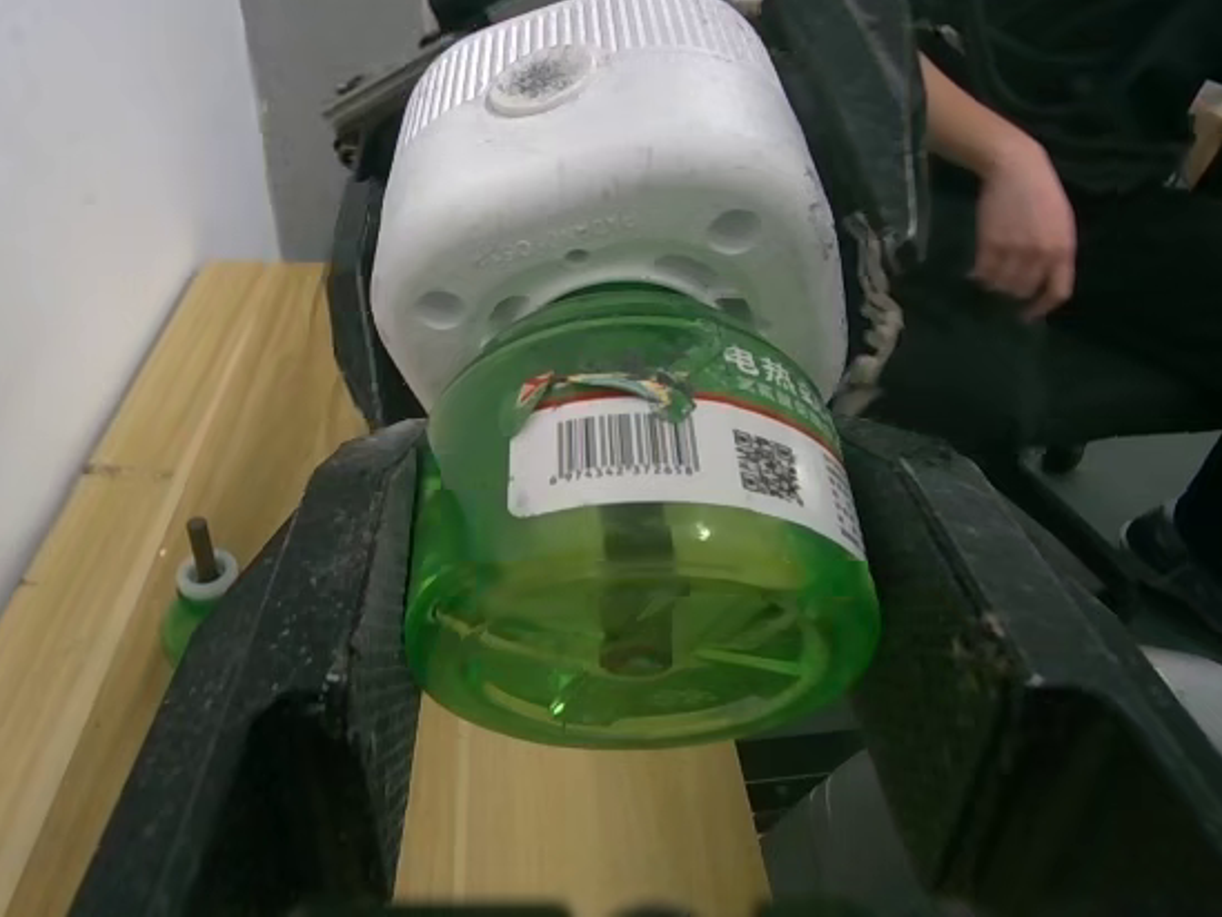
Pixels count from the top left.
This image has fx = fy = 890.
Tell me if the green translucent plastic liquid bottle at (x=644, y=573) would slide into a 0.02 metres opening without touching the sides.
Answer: Nope.
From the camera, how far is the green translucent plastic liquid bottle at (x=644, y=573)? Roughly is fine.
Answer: 6 centimetres.
